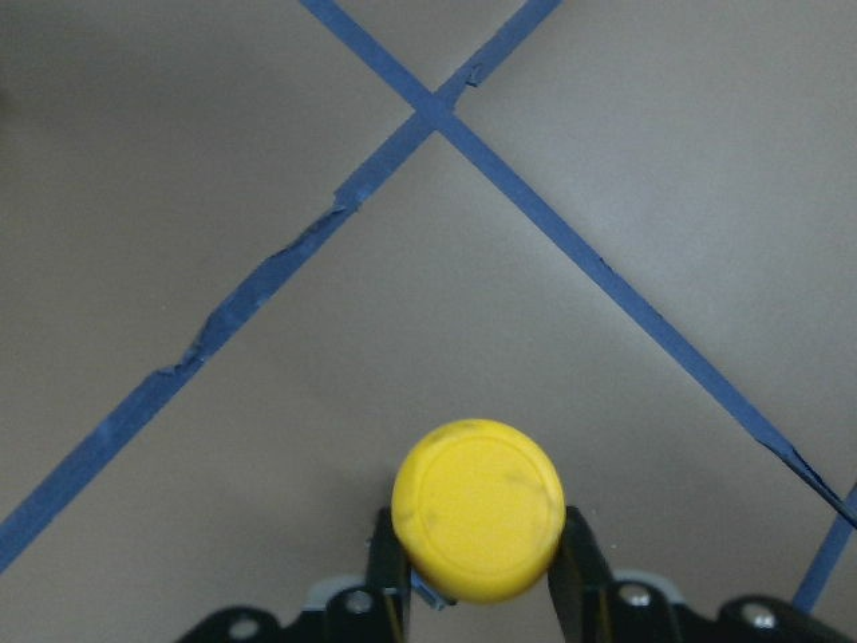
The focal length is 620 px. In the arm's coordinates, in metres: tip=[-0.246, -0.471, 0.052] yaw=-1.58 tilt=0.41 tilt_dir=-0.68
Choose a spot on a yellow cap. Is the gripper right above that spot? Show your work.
Yellow cap: at (477, 492)
Spot straight below the gripper: (477, 545)
Offset right in the image: about -0.004 m
Offset up in the image: about 0.014 m
Image right, in the arm's axes = (cos(yaw), sin(yaw)) = (cos(-1.58), sin(-1.58)) = (-0.009, -1.000)
Image up, in the arm's axes = (-sin(yaw), cos(yaw)) = (1.000, -0.009)
Move = offset right * image right + offset up * image up = -0.004 * (-0.009, -1.000) + 0.014 * (1.000, -0.009) = (0.014, 0.004) m
New position = tip + move = (-0.246, -0.471) + (0.014, 0.004) = (-0.232, -0.467) m
Length of the move = sqrt(0.014^2 + 0.004^2) = 0.015 m
Lined up (within 0.02 m)? 0.015 < 0.02, so yes
